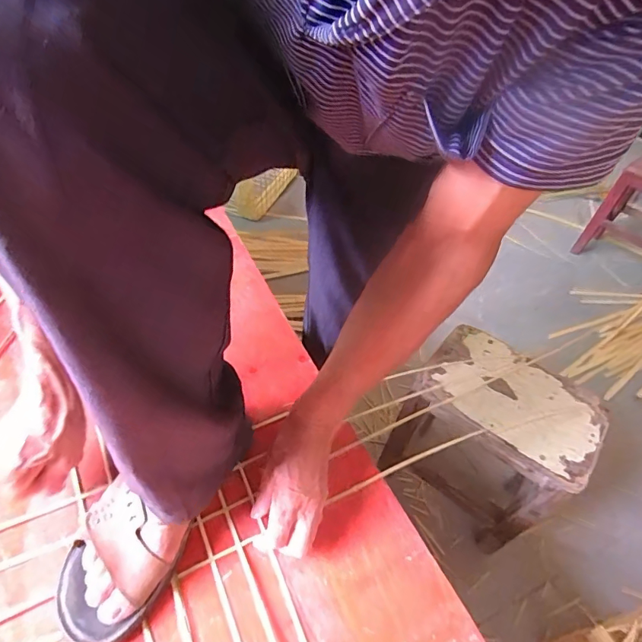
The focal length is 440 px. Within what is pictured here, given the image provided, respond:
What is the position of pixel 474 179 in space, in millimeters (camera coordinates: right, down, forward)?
(97, -90, 281)

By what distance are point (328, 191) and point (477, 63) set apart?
0.878 feet

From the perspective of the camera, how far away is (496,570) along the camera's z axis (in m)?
0.933

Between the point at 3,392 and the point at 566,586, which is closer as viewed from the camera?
the point at 3,392

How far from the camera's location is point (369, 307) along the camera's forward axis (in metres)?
0.406

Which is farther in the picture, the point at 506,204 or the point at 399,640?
the point at 399,640

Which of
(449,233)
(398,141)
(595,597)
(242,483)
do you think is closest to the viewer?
(398,141)

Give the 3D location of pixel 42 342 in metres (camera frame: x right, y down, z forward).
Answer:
(-0.248, 0.019, 0.394)

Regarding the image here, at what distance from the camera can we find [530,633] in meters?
0.872

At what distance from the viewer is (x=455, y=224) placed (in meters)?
0.316

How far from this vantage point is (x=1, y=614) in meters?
0.407

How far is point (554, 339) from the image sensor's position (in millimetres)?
1494

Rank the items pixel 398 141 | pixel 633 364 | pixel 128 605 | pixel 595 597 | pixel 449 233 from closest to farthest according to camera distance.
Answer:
pixel 398 141 → pixel 449 233 → pixel 128 605 → pixel 595 597 → pixel 633 364

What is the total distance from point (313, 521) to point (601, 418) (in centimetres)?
60.2

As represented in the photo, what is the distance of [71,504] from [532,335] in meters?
1.458

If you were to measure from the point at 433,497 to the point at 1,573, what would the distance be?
84.8 centimetres

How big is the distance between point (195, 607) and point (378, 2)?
49.1cm

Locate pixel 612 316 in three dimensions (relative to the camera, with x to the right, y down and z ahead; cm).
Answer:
(100.2, -1.7, 152.1)

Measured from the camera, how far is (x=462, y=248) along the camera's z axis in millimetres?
344

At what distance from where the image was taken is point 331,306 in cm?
59.4

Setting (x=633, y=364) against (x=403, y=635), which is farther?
(x=633, y=364)

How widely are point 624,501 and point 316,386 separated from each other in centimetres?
103.8

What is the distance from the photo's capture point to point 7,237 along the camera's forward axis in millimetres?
171
